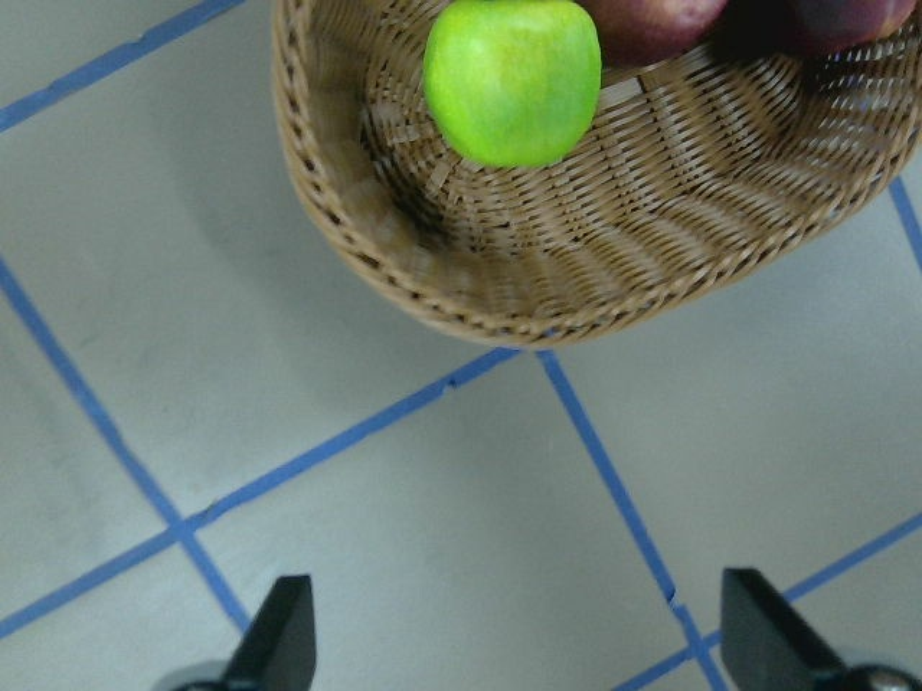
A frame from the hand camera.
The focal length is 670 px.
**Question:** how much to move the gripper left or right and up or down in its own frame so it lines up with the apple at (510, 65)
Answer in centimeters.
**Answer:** Right 0.5 centimeters; up 15.2 centimeters

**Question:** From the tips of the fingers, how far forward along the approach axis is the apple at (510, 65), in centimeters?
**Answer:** Roughly 10.9 centimeters

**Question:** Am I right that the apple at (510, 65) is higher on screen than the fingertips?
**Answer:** Yes

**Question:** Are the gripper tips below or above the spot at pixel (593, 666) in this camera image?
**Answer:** Above

